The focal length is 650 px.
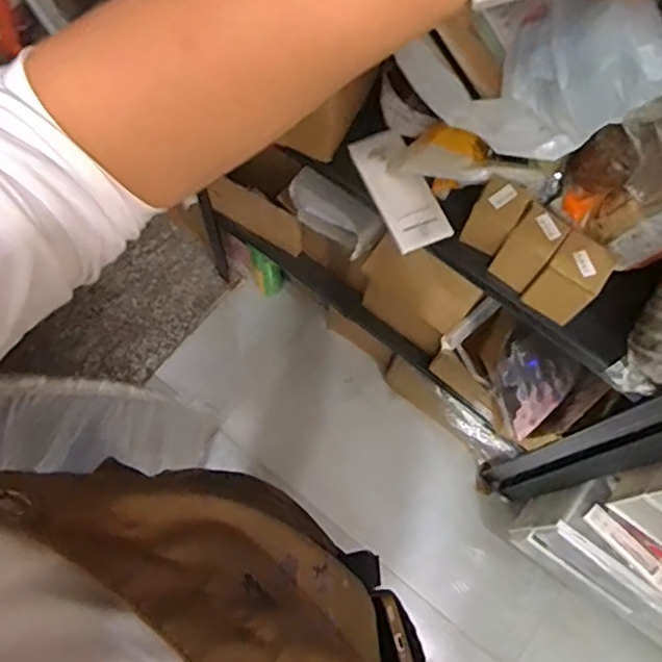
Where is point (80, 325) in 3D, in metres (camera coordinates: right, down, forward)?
(-0.616, -0.014, 1.607)

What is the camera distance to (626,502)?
2.996 ft

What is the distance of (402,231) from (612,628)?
96.3 centimetres

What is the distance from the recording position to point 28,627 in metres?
0.217

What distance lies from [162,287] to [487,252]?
103.4 cm

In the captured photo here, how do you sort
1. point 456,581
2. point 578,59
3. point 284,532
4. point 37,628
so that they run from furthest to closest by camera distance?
1. point 456,581
2. point 578,59
3. point 284,532
4. point 37,628

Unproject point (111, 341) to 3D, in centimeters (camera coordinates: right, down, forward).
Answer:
(-53.2, 2.7, 158.7)

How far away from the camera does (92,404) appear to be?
2.650 feet

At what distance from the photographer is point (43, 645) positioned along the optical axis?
21.5cm

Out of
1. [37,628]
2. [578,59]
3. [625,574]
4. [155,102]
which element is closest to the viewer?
[37,628]

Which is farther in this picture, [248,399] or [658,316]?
[248,399]

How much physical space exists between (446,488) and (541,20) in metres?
1.112

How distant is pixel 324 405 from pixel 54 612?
1320 mm

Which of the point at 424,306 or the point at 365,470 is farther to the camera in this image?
the point at 365,470

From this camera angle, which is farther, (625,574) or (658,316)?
(625,574)

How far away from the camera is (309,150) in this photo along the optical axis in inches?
32.57

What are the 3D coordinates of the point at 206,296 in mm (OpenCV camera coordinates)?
(-308, -86, 1615)

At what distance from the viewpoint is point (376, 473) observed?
1538mm

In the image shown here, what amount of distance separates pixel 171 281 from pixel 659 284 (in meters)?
1.169

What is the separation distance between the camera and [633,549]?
3.467 ft

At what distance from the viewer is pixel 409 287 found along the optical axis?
1.007m

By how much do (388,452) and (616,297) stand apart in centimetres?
84.6

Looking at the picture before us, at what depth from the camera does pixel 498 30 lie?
0.646m
